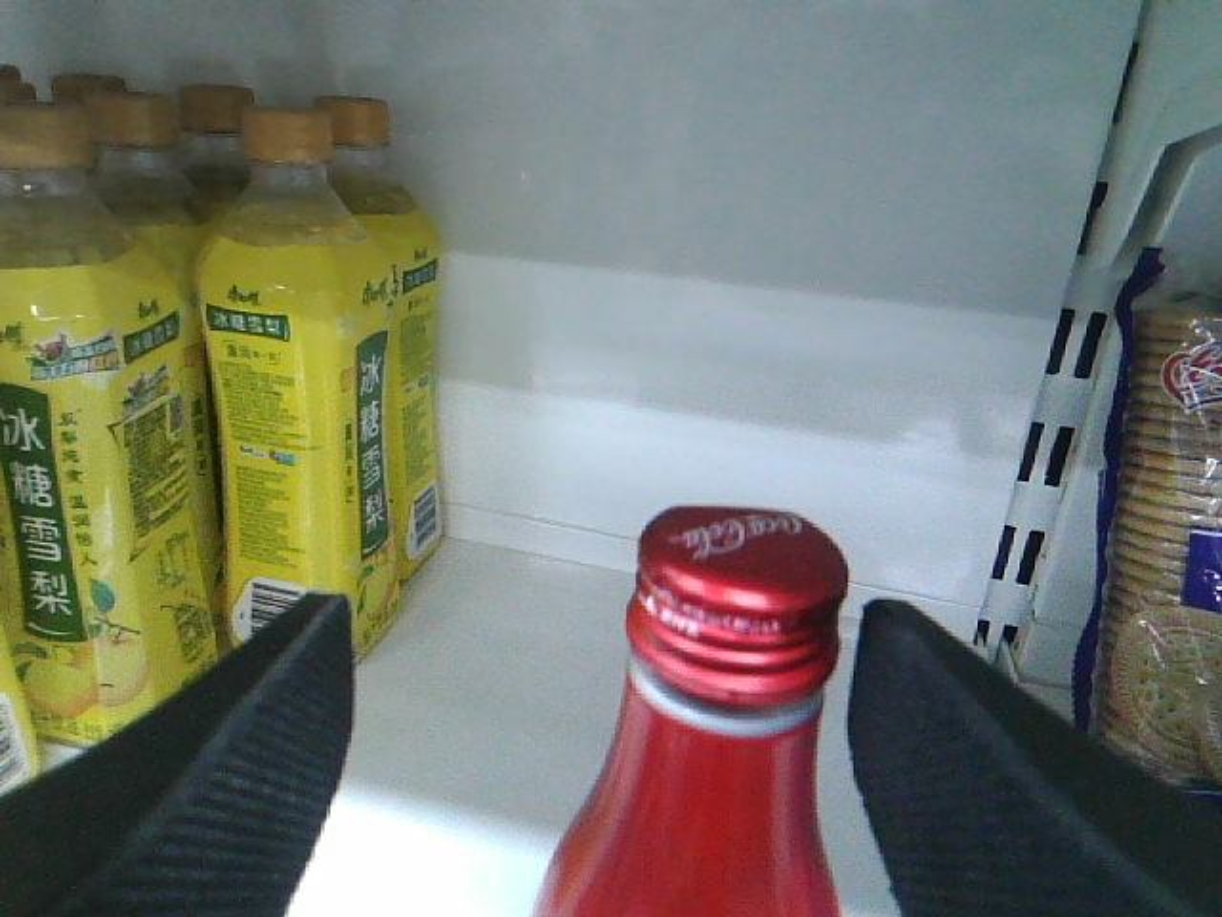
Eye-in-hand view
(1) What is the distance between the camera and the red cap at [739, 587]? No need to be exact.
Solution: 11 centimetres.
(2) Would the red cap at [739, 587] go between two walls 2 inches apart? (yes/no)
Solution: Yes.
